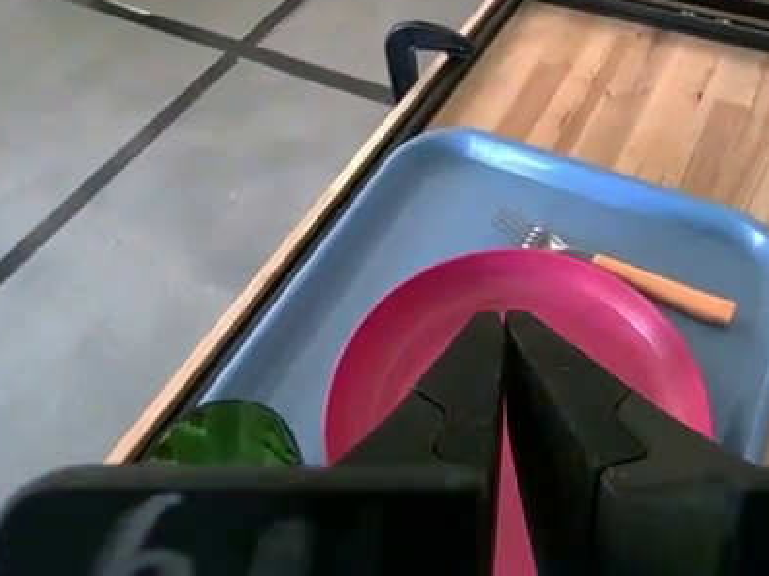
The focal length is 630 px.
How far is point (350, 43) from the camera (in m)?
2.188
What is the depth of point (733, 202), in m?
0.543
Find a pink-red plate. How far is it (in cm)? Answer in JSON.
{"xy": [546, 284], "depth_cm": 48.4}
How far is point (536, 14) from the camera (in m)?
0.730
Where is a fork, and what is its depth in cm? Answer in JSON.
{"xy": [705, 305], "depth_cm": 46.6}
